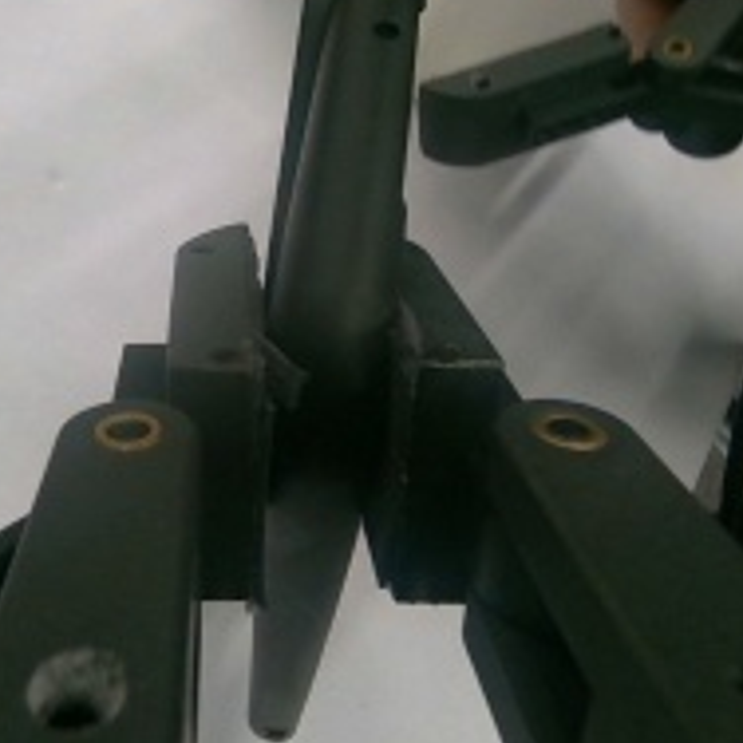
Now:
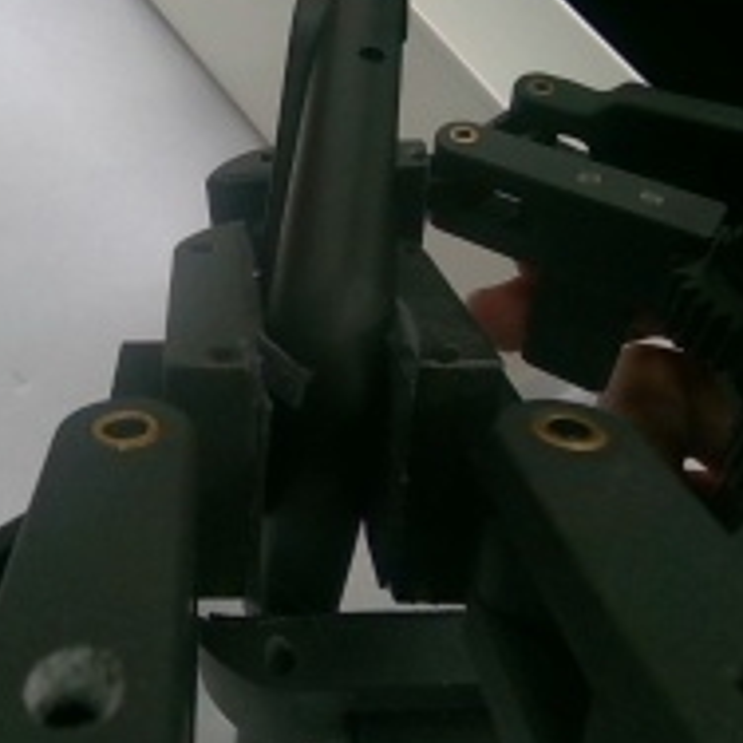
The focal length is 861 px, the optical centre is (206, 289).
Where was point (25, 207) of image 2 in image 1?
[31, 15]
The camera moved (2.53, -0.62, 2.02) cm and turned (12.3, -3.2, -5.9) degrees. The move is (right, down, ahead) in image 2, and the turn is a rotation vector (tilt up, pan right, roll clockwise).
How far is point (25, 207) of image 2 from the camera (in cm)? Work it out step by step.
In image 1: (31, 15)
Lens distortion: small
Corrected for the turn = (31, 15) rotated by (-12.3, 3.2, 5.9) degrees = (106, 197)
Disparity in x = 106 − 25 = 81 px
Pixels from centre = 106 − 206 = -100 px
Depth = (focal length × move right − pixels from centre × move ahead) ÷ disparity = (861 × 2.53 − (-100) × 2.02) ÷ 81 = (2178.33 − (-202)) ÷ 81 = 2380.33 ÷ 81 = 29.4 cm
